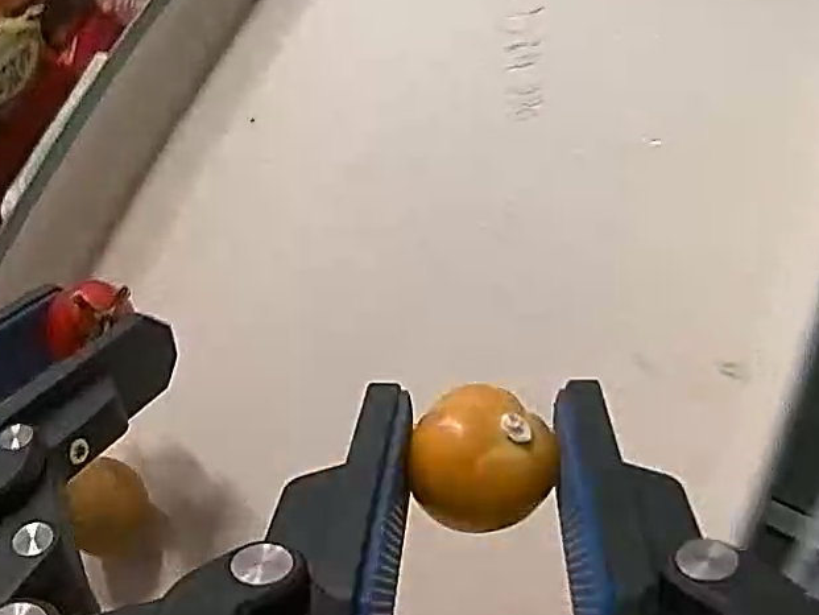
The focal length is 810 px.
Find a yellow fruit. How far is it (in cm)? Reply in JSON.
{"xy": [479, 450], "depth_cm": 10.4}
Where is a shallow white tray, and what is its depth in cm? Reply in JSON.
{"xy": [522, 106], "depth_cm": 21.2}
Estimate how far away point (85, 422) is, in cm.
13.6
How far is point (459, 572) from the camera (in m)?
0.16
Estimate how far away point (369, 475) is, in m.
0.09
